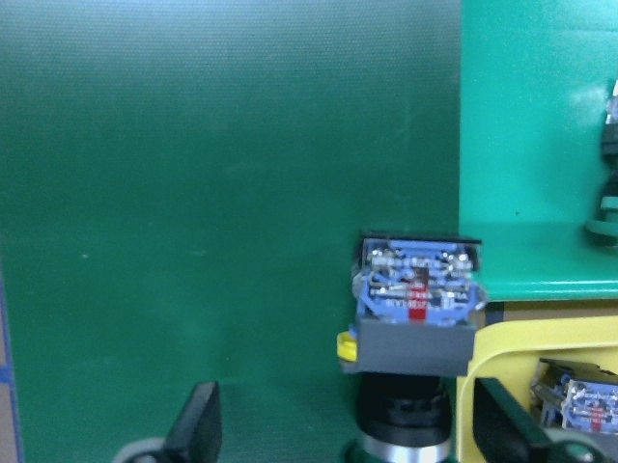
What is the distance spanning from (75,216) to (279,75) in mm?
80

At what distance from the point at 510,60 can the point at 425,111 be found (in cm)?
9.8

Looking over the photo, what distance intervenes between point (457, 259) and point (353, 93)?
0.205ft

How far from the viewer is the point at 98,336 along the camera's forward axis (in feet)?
0.490

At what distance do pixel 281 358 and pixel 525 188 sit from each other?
0.150 m

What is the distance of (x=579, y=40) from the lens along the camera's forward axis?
21.6 cm

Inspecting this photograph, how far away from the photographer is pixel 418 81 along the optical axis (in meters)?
0.147

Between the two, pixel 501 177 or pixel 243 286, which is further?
pixel 501 177

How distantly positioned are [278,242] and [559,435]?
0.172 meters

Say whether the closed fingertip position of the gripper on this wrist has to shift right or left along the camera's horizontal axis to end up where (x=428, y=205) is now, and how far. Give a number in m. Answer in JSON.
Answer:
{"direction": "right", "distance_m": 0.028}

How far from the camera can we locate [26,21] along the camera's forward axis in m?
0.137

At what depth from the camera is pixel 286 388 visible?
156 mm

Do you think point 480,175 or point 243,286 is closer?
point 243,286

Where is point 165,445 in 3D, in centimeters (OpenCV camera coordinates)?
(-3.6, 5.4, 11.2)

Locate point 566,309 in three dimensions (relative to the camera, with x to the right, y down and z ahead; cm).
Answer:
(12.8, 3.9, 22.5)

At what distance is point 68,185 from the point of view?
0.470 feet

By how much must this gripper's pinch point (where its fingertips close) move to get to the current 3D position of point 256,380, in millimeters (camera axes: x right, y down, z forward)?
(-31, -6, -5)

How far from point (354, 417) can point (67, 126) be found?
13.6cm

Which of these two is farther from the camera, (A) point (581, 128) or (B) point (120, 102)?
(A) point (581, 128)

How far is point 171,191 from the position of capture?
0.479ft

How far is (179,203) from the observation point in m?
0.146

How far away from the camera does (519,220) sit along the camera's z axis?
0.224 meters

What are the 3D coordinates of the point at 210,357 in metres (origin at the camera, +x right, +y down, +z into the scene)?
(-0.034, 0.043, 0.153)

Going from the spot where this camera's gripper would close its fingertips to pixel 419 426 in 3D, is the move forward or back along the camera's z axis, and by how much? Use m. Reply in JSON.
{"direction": "back", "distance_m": 0.021}

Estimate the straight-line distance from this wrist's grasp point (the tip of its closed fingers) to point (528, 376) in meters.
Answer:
0.129
